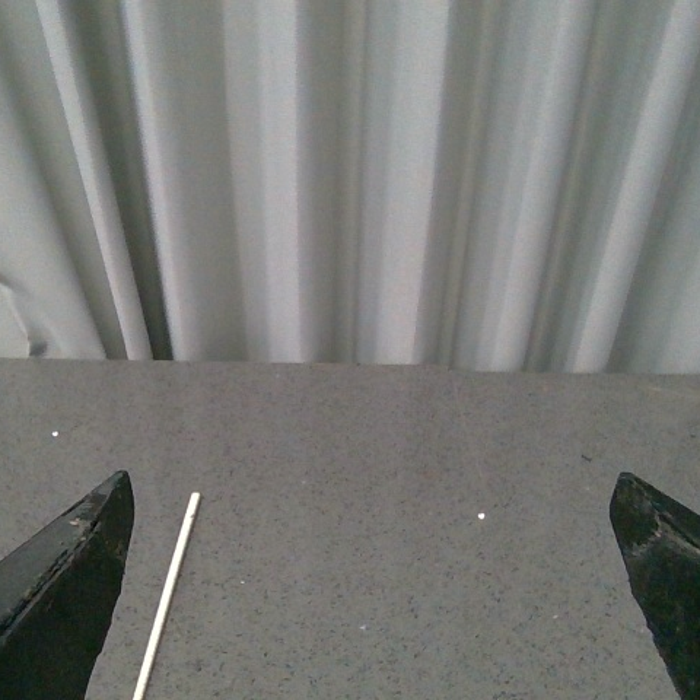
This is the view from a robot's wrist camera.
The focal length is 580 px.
Question for the scene: gripper goes 20 inches ahead in its facing direction — is the stick still beyond it? Answer yes or no.
Answer: No.
In which direction and by how much should the end effector translate sideways to align with the stick (inches)?
Answer: Roughly 4 inches left.
Looking at this wrist-camera photo, should the end effector go up or down to be pointed right at the stick?
Answer: Go down to aim at the stick.
